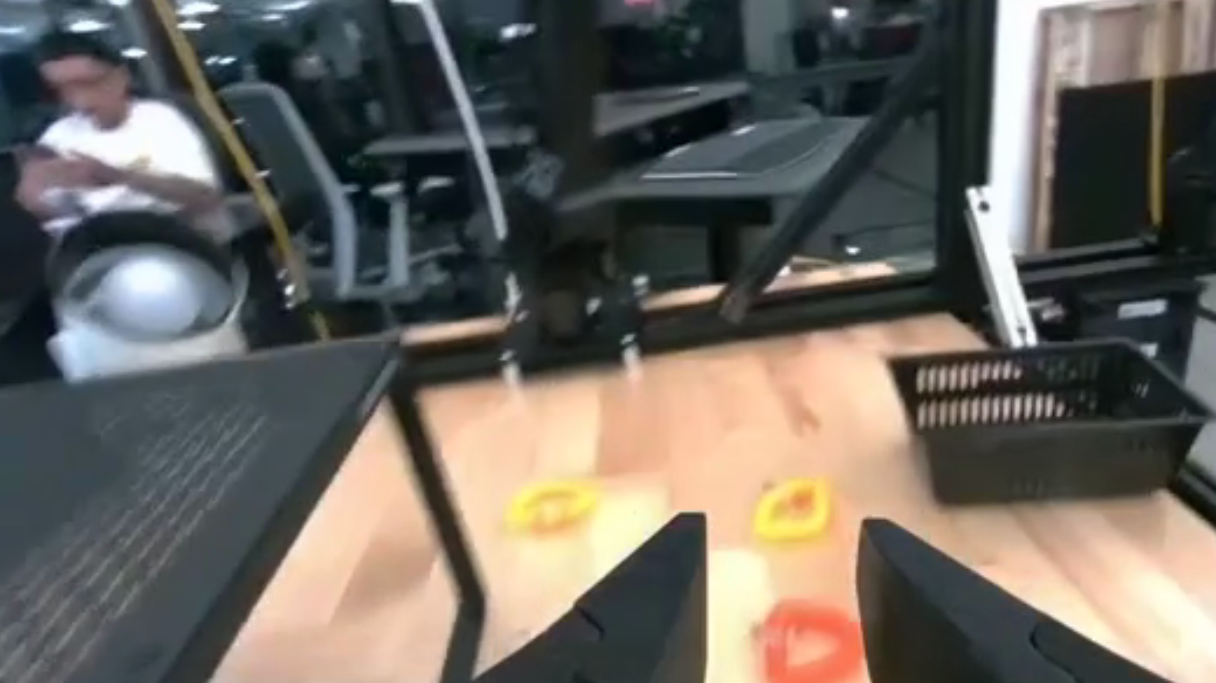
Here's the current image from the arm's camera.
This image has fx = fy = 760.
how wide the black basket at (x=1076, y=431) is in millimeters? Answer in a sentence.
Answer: The black basket at (x=1076, y=431) has a width of 153 millimeters.
